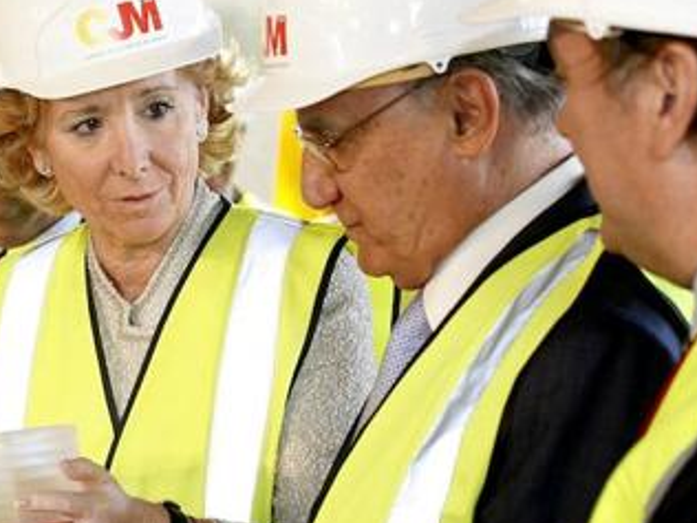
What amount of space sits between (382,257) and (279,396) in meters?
0.69

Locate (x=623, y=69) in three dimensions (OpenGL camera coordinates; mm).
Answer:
(263, 184, -2158)

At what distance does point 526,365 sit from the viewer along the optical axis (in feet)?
8.20

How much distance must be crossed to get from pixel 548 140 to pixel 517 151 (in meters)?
0.04

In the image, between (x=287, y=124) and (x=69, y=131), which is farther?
(x=287, y=124)

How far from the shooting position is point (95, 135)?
364 cm

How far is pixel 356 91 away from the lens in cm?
282

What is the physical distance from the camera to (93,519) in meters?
3.07

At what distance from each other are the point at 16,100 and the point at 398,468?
4.66 ft

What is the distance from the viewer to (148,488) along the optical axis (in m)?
3.51

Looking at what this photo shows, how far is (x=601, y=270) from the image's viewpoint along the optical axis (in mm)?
2543

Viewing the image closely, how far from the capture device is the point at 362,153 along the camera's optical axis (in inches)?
111

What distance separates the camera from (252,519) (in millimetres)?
3468

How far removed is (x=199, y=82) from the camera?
3.75 metres

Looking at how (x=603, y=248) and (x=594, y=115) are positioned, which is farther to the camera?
(x=603, y=248)

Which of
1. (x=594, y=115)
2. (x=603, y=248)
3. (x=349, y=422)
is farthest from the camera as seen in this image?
(x=349, y=422)

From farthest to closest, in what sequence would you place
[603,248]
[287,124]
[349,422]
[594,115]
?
[287,124] > [349,422] > [603,248] > [594,115]

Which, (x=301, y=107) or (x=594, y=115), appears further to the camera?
(x=301, y=107)

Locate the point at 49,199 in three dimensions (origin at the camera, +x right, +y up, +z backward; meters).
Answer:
(-0.52, 0.11, -3.89)

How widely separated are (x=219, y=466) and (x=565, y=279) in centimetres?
103

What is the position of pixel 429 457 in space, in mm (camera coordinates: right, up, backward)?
(92, -224, -2561)

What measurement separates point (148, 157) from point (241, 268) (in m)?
0.23

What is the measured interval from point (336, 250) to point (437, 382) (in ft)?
3.13
